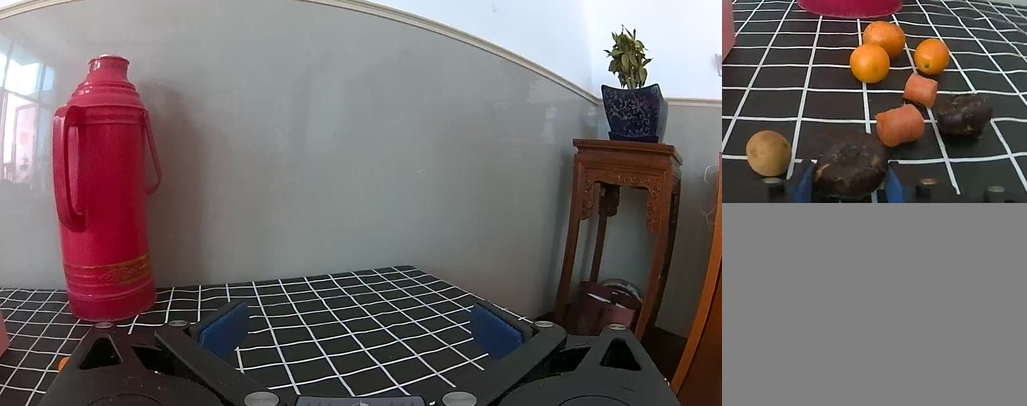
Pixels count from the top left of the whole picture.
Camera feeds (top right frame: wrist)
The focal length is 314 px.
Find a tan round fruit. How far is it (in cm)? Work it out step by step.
Location: (768, 152)
Edge pixels: (746, 153), (791, 153)
Apparent span = 791 − 746 = 45 px
Real span ≈ 2.4 cm
Depth = focal length × real span ÷ apparent span = 314 × 2.4 ÷ 45 = 16.7 cm
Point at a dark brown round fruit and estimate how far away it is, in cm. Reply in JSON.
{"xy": [850, 168], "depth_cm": 13.5}
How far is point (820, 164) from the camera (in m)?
0.138
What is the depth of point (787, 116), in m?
0.212
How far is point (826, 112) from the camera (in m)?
0.217
